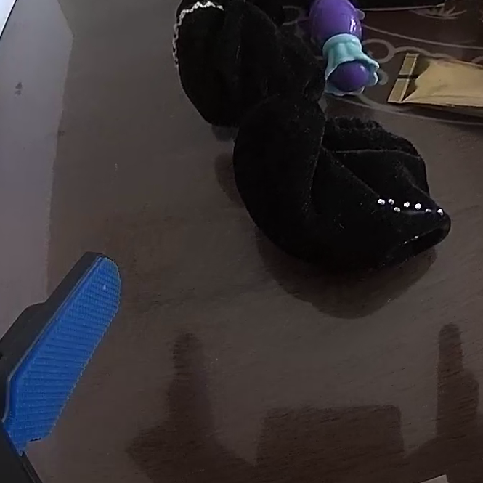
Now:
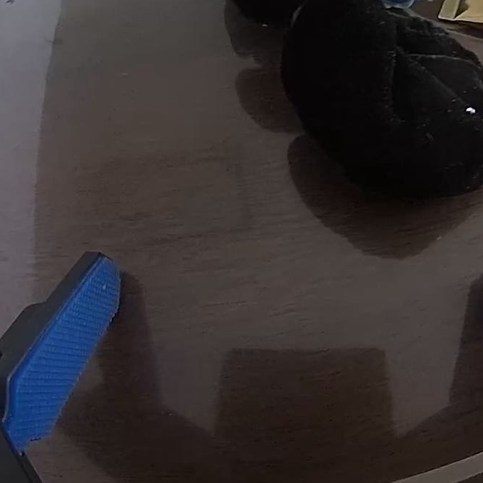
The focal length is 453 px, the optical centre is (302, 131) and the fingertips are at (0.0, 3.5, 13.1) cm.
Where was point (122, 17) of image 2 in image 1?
[116, 110]
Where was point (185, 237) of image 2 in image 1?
[167, 305]
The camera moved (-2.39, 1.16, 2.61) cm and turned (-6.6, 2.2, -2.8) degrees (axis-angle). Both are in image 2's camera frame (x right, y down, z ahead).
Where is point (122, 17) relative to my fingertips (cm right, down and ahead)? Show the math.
Match in image 1: (116, 110)
Lens distortion: too large to triangulate
Depth ≈ 20.0 cm
Right of the camera ≈ -8.6 cm
Down from the camera ≈ -5.5 cm
Offset = (right, down, depth) - fingertips = (-8.6, -5.5, 20.0) - (0.0, 3.5, 13.1) = (-8.6, -9.0, 6.9) cm
Between the fingers? no
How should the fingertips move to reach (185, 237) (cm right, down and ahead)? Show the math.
Match in image 1: (167, 305)
Lens distortion: too large to triangulate
Depth ≈ 14.2 cm
Right of the camera ≈ -3.8 cm
Down from the camera ≈ 3.5 cm
Offset = (right, down, depth) - fingertips = (-3.8, 3.5, 14.2) - (0.0, 3.5, 13.1) = (-3.8, 0.0, 1.1) cm
Between the fingers? maybe
